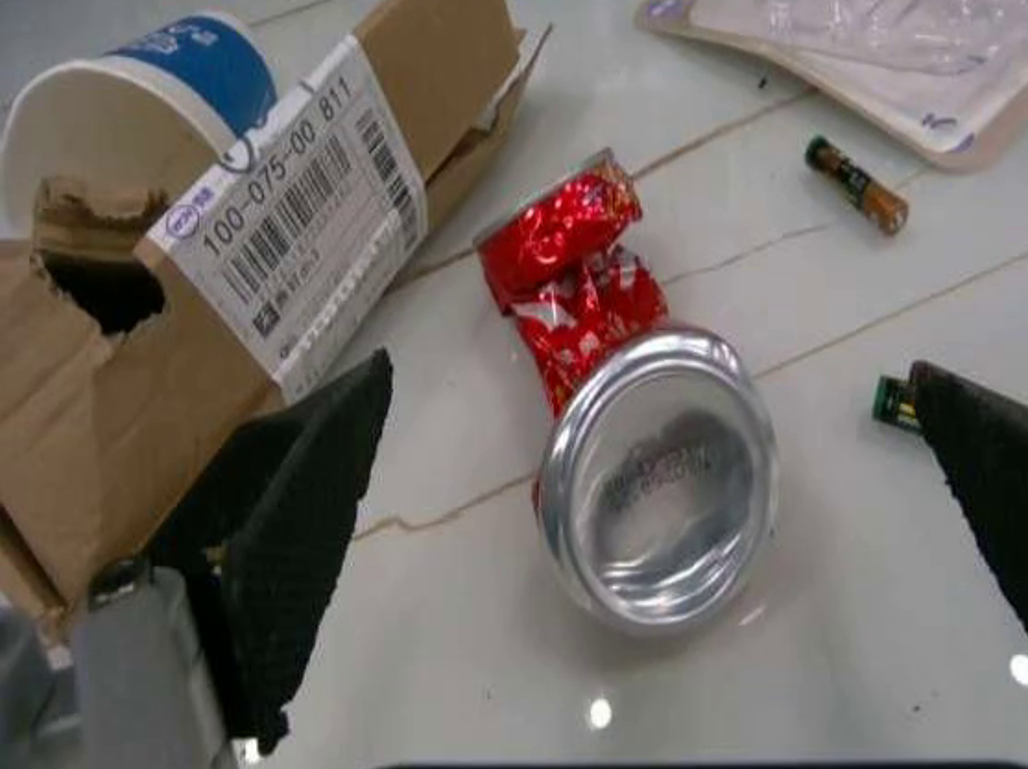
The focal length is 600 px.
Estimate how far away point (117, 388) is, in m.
0.160
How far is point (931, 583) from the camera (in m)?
0.142
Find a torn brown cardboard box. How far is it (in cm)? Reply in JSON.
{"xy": [242, 268], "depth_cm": 17.3}
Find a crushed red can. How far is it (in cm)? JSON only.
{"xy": [628, 406], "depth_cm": 13.1}
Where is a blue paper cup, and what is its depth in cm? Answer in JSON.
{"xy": [157, 91], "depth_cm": 22.1}
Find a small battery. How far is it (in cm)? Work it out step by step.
Position in the image: (853, 185)
Endpoints: (811, 140), (903, 225)
Apparent size = sqrt((903 - 811)^2 + (225 - 140)^2) = 125 px
True size ≈ 4.2 cm
Depth = focal length * true size / apparent size = 600 * 4.2 / 125 = 20.2 cm
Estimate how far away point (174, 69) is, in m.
0.241
